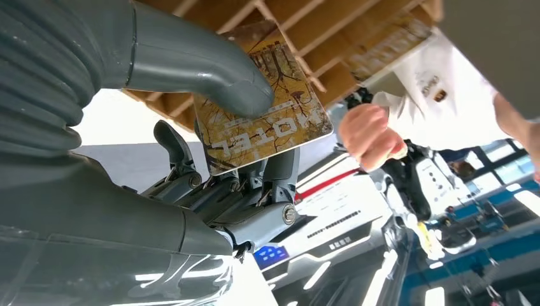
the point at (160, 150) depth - 8 ft.
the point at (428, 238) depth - 6 ft.
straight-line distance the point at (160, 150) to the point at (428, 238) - 7 ft.
